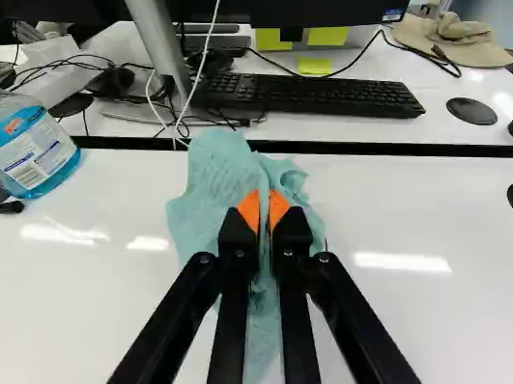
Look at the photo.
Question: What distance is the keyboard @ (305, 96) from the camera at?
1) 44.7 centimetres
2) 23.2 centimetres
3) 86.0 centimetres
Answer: 1

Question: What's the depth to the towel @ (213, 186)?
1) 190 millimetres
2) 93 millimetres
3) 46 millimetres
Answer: 1

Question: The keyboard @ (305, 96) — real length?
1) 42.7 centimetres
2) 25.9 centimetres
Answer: 1

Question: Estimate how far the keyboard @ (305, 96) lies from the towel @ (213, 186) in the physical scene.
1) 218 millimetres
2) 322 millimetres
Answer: 2

